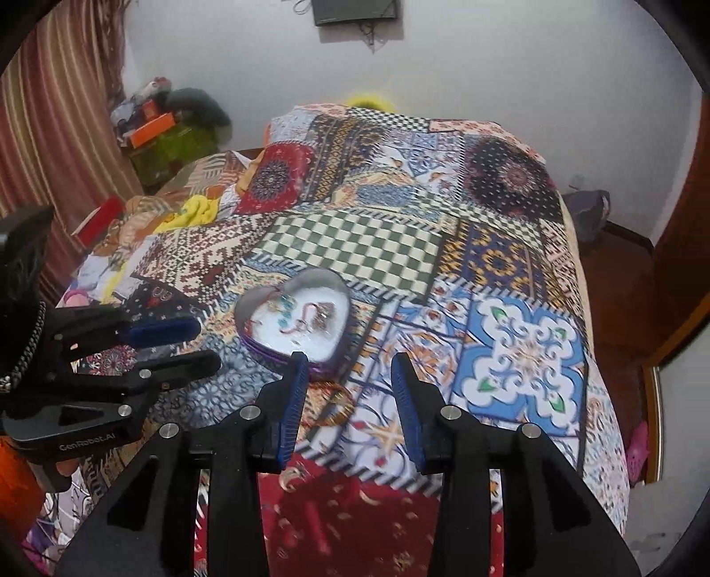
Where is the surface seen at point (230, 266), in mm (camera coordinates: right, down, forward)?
(-142, -33, 314)

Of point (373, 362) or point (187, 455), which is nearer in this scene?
point (187, 455)

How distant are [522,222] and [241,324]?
0.537m

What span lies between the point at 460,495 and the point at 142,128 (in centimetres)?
177.0

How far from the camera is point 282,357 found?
19.0 centimetres

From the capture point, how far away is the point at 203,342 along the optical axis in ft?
0.772

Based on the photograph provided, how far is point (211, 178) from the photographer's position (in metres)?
0.935

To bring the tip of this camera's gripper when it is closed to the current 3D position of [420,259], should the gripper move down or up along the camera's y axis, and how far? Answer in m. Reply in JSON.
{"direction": "up", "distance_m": 0.074}

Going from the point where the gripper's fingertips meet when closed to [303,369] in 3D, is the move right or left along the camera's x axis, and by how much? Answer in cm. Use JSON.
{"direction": "left", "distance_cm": 1.9}

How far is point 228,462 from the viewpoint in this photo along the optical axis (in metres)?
0.057

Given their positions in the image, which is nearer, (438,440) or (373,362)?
(438,440)

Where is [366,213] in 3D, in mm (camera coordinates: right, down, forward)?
(25, -101, 336)

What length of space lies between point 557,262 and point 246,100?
5.669ft

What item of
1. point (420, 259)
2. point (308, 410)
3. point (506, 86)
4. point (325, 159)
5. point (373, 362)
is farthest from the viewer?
point (506, 86)

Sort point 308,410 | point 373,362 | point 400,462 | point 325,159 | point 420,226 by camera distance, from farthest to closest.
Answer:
1. point 325,159
2. point 420,226
3. point 373,362
4. point 308,410
5. point 400,462

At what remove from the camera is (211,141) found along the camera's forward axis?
1454mm

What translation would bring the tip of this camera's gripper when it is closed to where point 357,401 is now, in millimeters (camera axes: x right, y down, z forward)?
(7, 44, 65)

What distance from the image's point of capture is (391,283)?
273mm

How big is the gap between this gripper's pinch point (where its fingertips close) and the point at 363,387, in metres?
0.082

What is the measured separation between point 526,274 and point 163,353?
0.411 meters

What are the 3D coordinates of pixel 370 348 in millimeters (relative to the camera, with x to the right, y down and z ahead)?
(20, 46, 227)

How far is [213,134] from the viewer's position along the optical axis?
1443mm

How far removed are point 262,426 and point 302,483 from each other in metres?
0.100

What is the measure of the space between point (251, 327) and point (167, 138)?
158.8 cm

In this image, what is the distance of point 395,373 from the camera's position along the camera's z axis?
0.366ft

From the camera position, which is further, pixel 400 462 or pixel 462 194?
pixel 462 194

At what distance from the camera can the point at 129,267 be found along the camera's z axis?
0.367 metres
